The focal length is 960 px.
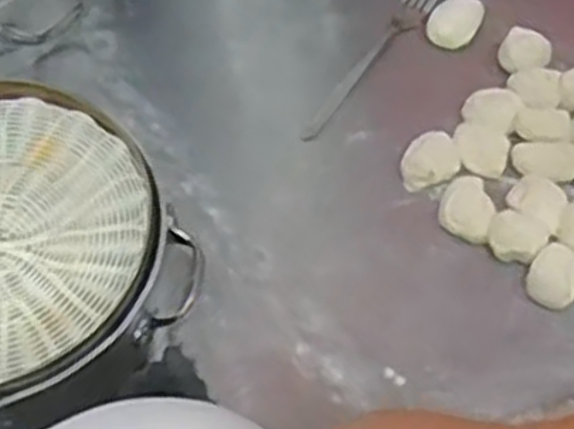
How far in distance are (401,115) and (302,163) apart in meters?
0.073

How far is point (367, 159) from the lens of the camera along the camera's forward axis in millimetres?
619

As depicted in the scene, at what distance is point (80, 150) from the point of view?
56.9cm

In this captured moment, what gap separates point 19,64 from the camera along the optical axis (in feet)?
2.267

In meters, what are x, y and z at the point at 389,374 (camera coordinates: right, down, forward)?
(0.059, 0.093, 0.553)

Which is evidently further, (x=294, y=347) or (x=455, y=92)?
(x=455, y=92)

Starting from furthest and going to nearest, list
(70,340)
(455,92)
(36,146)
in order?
(455,92) → (36,146) → (70,340)

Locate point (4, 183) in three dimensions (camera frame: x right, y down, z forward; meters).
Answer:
(-0.164, -0.018, 0.566)

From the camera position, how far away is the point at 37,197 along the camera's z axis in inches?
22.06

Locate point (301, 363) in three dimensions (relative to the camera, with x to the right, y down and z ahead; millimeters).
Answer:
(8, 87, 562)

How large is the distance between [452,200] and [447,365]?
4.08 inches

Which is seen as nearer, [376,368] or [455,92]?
[376,368]

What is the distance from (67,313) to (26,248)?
48mm

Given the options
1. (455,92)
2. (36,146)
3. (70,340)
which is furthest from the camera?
(455,92)

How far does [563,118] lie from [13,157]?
340mm

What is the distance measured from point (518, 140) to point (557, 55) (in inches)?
3.21

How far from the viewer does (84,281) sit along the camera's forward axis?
1.758 ft

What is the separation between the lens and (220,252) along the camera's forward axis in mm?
595

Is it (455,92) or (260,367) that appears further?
(455,92)

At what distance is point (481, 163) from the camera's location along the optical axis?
607 millimetres

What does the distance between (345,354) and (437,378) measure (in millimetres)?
55

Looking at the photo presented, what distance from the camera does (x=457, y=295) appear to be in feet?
1.897

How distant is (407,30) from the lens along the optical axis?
0.654m
